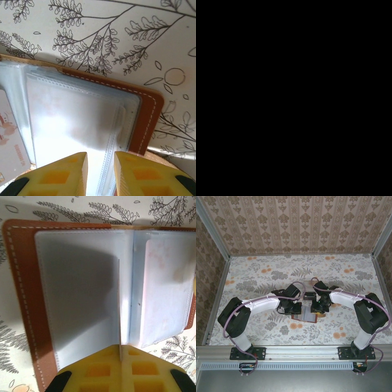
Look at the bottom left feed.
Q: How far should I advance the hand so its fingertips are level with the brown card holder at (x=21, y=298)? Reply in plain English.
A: 1.5 cm from the fingertips.
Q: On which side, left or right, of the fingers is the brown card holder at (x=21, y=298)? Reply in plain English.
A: The brown card holder at (x=21, y=298)? left.
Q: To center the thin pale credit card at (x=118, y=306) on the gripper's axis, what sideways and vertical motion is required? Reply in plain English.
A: Shift 0.1 cm left and 1.2 cm up.
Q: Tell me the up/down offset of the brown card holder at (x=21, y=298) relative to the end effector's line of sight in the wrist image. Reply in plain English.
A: 2.8 cm up in the wrist view.
